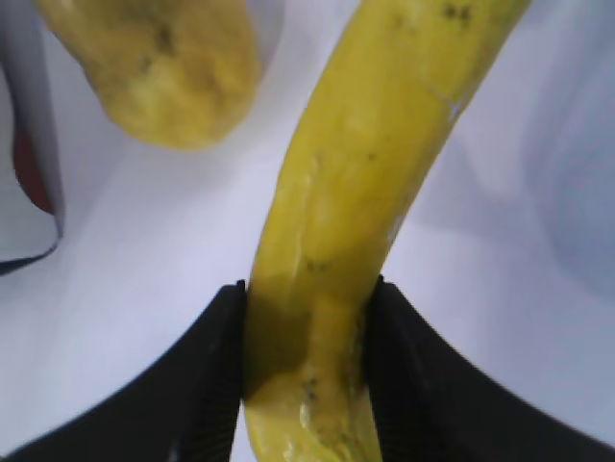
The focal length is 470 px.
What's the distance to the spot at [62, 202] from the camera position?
around 9.8 inches

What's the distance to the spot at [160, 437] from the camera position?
around 2.4 inches

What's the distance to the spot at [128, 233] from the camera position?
around 9.7 inches

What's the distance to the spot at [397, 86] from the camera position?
around 3.5 inches

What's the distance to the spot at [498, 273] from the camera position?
around 8.4 inches

